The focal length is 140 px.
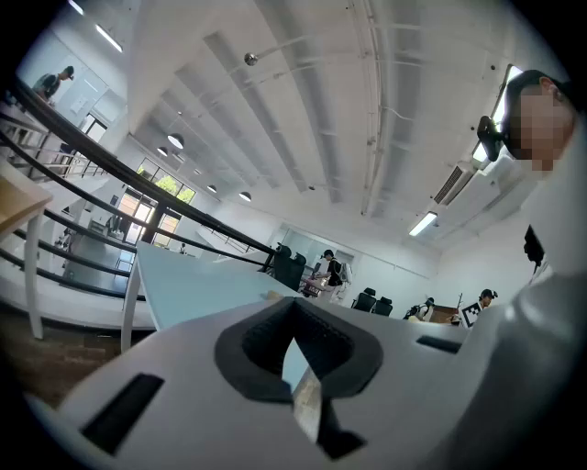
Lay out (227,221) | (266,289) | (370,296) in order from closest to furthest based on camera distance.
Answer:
(266,289) → (370,296) → (227,221)

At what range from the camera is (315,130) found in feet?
8.520

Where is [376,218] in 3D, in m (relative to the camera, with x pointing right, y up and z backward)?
(2.924, 0.445, -4.392)

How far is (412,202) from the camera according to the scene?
9.730 feet

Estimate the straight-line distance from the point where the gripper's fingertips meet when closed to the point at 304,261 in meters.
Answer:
2.419

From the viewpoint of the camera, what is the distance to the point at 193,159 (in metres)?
4.865

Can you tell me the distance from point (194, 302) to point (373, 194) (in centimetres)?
409.3

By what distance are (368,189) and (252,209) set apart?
4.755 metres

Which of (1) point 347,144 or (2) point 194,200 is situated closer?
(1) point 347,144

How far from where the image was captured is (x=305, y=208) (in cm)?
545.3

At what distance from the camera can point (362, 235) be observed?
437.1cm

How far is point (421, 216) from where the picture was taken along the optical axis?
9.817 ft

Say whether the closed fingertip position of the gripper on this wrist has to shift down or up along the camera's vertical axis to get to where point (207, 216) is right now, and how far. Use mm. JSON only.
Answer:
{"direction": "up", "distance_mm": 167}

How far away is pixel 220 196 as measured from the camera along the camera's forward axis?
22.349ft

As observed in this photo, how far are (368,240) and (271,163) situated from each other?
169.93 inches

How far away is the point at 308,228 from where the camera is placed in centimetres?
515.2

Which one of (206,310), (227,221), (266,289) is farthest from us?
(227,221)

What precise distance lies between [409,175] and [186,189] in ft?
27.066

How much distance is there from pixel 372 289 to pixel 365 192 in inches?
109.28

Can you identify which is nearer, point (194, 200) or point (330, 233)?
point (330, 233)

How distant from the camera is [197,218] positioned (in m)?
0.843

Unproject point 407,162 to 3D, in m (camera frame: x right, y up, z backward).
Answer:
(2.338, 1.418, -2.158)

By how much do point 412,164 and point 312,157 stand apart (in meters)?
2.590

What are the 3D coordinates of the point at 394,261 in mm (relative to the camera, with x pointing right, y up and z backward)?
(3183, -921, -3698)

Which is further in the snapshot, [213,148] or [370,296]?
[213,148]

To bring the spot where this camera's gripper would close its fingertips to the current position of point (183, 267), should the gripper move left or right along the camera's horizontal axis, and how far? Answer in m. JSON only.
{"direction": "left", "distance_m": 0.515}

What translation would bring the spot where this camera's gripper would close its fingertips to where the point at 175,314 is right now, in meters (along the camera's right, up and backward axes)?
(-0.307, -0.159, -0.149)
